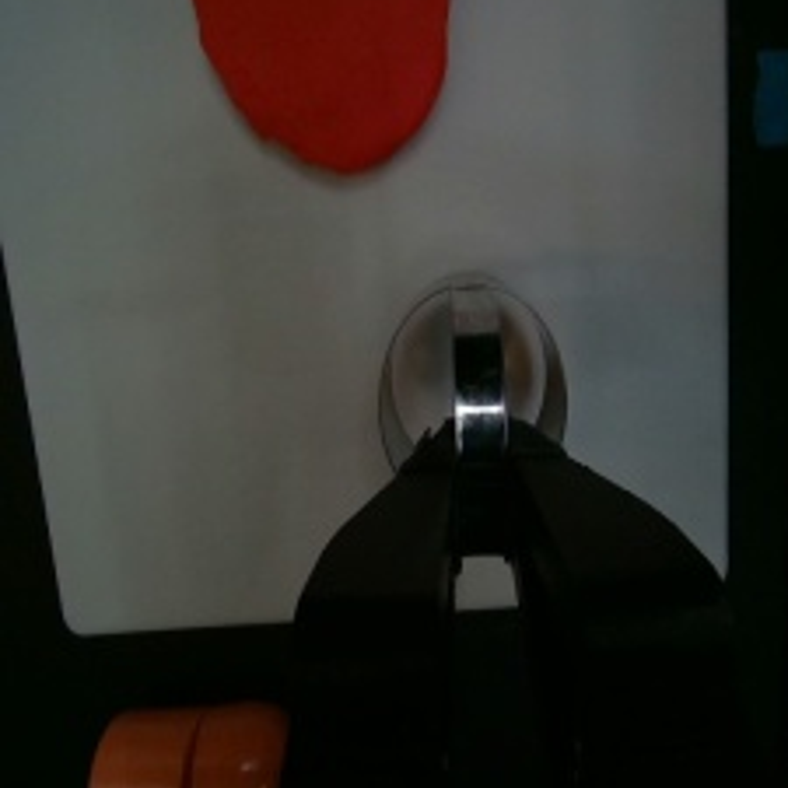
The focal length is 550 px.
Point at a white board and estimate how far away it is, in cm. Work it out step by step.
Position in the image: (208, 316)
Endpoints: (12, 282), (723, 276)
Apparent span = √((723 - 12)² + (282 - 276)²) = 711 px
Actual span ≈ 28.5 cm
Depth = focal length × actual span / apparent span = 550 × 28.5 / 711 = 22.0 cm
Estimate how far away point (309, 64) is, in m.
0.203
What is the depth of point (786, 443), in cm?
22.0
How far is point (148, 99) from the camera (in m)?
0.214
